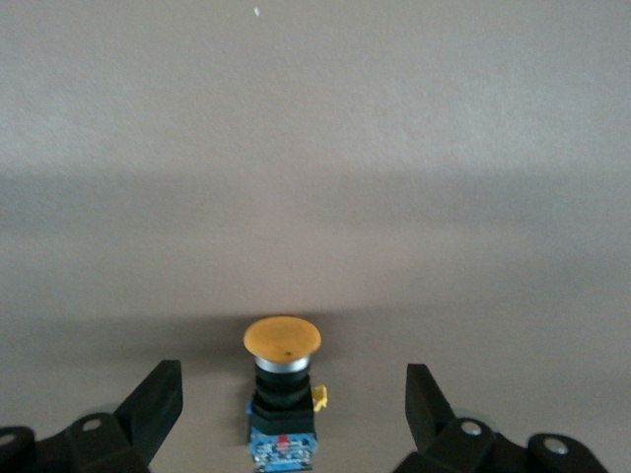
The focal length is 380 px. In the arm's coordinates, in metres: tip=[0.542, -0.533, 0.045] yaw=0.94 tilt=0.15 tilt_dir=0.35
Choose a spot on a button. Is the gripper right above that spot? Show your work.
Button: pixel (282, 389)
Spot straight below the gripper: (291, 363)
Offset right in the picture ~ -0.005 m
Offset up in the picture ~ -0.017 m
Picture right, in the arm's axes = (cos(yaw), sin(yaw)) = (cos(0.94), sin(0.94)) = (0.590, 0.808)
Picture up, in the arm's axes = (-sin(yaw), cos(yaw)) = (-0.808, 0.590)
Move = offset right * picture right + offset up * picture up = -0.005 * (0.590, 0.808) + (-0.017) * (-0.808, 0.590) = (0.011, -0.014) m
New position = tip + move = (0.542, -0.533) + (0.011, -0.014) = (0.553, -0.547) m
Length of the move = sqrt(0.011**2 + (-0.014)**2) = 0.018 m
Lined up (within 0.02 m)? 0.018 < 0.02, so yes
